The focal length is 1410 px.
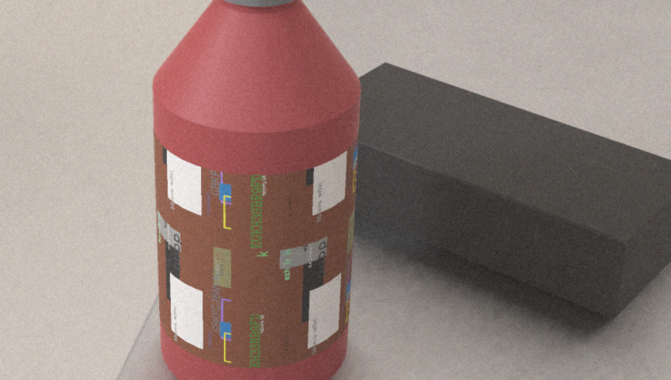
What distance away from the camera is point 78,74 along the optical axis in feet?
7.671

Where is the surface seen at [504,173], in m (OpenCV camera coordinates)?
(0.068, -0.007, 0.564)

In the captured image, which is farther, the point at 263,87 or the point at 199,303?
the point at 199,303

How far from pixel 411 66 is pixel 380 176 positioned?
0.157 metres

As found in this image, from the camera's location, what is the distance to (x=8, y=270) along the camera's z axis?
1.838 meters

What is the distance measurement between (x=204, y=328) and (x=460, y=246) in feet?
0.445

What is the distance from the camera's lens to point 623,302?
0.542m

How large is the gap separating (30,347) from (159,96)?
4.279 feet

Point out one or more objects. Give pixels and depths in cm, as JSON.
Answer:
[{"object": "box", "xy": [512, 189], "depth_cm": 55.3}]

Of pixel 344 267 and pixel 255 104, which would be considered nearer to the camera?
pixel 255 104

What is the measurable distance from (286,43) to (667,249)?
20.8cm

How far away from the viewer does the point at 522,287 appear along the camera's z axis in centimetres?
55.7

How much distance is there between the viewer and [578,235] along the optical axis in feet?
1.752

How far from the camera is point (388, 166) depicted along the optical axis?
1.896 ft

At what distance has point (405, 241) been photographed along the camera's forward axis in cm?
58.3

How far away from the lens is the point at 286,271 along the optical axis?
1.523 feet

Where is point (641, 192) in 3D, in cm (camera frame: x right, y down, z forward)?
(12.1, 0.1, 55.5)
